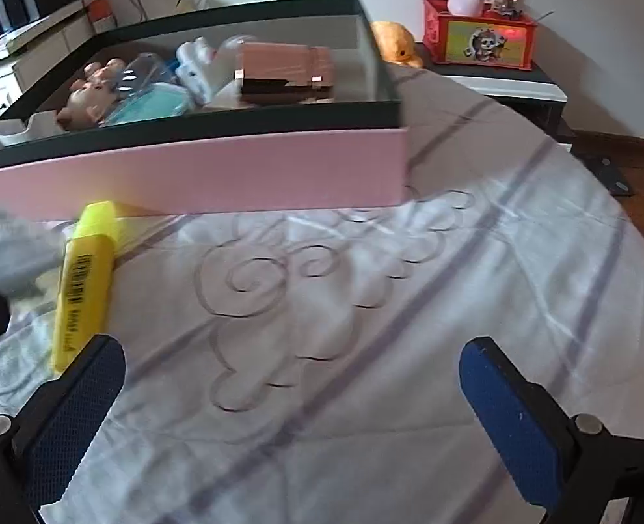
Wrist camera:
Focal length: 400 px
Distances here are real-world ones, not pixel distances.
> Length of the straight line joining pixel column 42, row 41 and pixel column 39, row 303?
1084 mm
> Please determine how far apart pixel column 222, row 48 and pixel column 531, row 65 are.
1171 mm
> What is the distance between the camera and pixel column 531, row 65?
1038 mm
